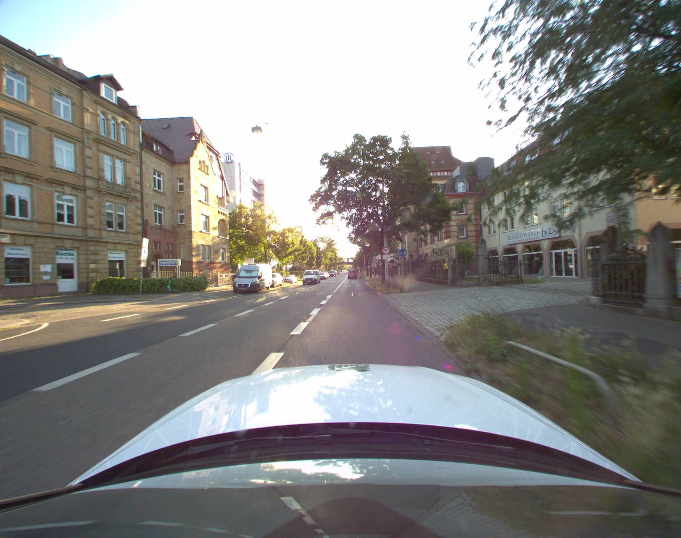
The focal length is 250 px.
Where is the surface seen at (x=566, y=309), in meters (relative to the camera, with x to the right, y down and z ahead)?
(6.11, 1.15, 7.02)

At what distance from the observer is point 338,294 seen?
1637 centimetres

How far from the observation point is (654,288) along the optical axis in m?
5.57

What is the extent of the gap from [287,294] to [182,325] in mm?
9888

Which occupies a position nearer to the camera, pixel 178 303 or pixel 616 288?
pixel 616 288

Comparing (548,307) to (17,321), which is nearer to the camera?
(548,307)

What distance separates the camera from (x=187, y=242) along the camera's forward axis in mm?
27715

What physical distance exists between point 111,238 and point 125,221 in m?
2.04

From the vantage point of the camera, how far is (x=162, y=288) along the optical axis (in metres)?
19.9

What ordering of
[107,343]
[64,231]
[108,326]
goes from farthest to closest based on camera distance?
[64,231] → [108,326] → [107,343]

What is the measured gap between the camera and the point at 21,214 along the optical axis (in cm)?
1651

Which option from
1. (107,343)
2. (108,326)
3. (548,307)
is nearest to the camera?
(107,343)

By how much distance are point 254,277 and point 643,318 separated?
21724 mm

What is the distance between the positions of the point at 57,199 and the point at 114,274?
6.49 metres

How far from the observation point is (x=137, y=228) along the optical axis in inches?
907

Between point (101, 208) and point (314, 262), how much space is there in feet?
132

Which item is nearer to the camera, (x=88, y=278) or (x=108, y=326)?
(x=108, y=326)

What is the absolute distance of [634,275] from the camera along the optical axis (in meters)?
6.31

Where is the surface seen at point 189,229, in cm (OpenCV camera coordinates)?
(-1695, -406, 2772)

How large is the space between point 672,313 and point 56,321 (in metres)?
18.6

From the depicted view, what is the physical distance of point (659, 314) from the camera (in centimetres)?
549

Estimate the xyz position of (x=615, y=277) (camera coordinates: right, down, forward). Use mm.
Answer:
(7012, 251, 6603)

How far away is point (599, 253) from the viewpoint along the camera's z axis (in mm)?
7864
